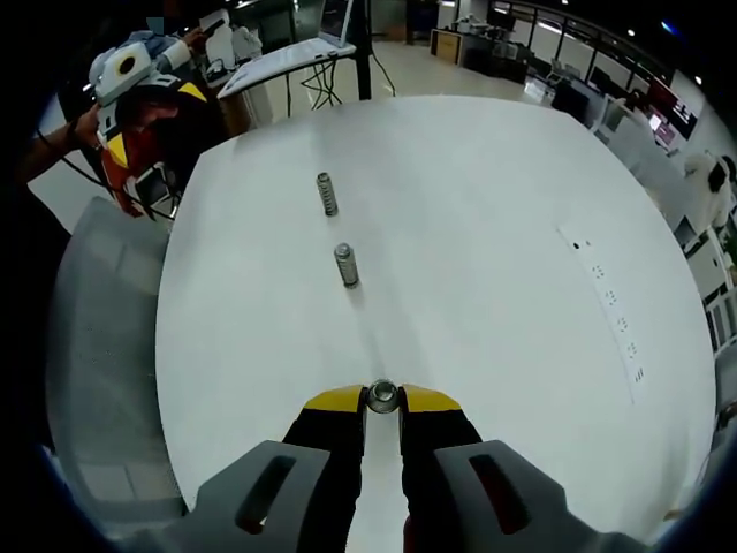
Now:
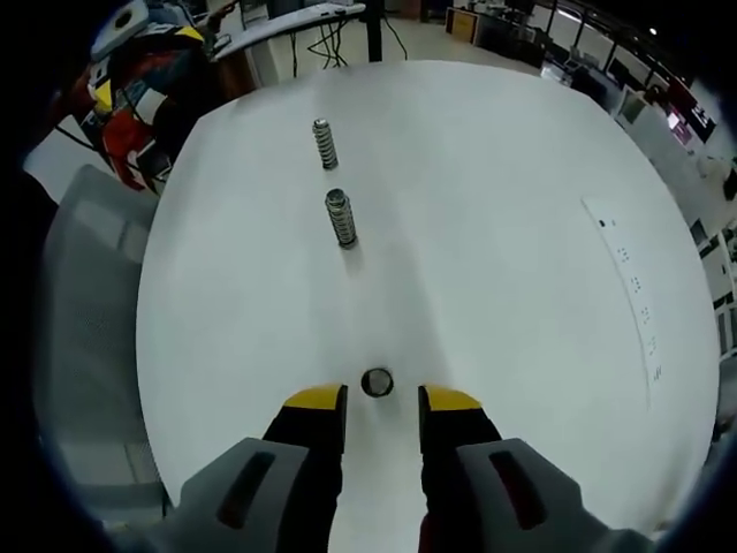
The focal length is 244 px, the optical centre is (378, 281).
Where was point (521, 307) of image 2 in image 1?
[499, 329]
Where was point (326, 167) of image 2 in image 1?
[328, 214]
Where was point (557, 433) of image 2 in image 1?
[540, 434]
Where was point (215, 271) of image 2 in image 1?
[234, 307]
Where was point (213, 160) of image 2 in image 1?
[221, 201]
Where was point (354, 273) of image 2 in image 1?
[357, 309]
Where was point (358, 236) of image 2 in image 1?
[360, 278]
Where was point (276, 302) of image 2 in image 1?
[292, 335]
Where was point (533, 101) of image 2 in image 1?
[514, 131]
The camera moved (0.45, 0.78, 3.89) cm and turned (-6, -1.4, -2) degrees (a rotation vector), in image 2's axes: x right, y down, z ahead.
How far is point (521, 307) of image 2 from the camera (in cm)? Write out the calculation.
Same point in image 1: (499, 329)
Lens distortion: too large to triangulate
Depth by eye ≈ 17.2 cm
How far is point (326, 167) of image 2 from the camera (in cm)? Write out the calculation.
Same point in image 1: (328, 214)
Lens distortion: too large to triangulate
Depth by eye ≈ 22.7 cm
